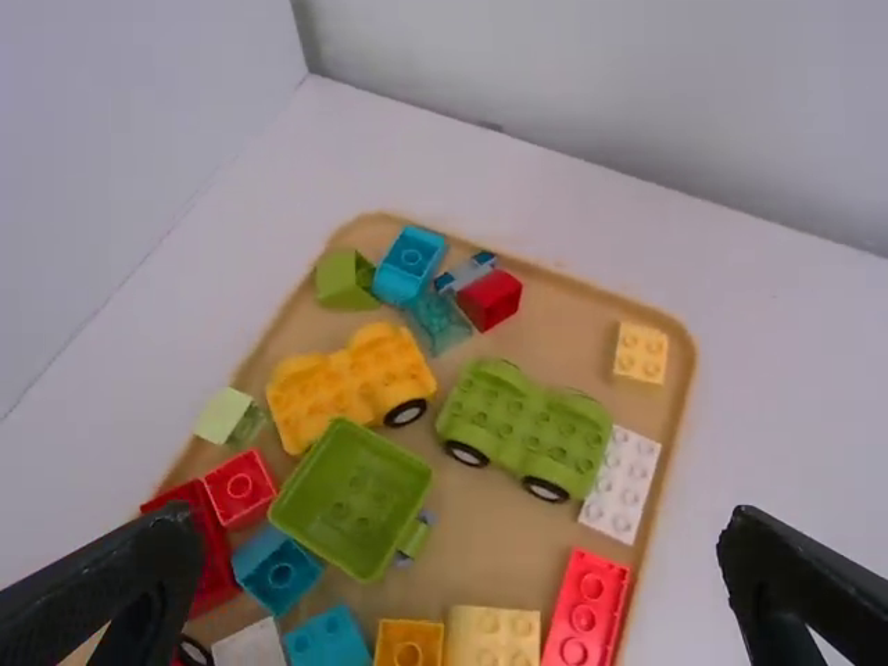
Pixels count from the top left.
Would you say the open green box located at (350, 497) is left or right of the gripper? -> left
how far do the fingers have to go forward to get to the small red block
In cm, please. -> 26.0 centimetres
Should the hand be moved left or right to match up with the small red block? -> right
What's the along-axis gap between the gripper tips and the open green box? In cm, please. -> 16.0 centimetres
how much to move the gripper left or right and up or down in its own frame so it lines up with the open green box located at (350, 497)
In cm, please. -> 5.9 centimetres to the left / 13.8 centimetres down
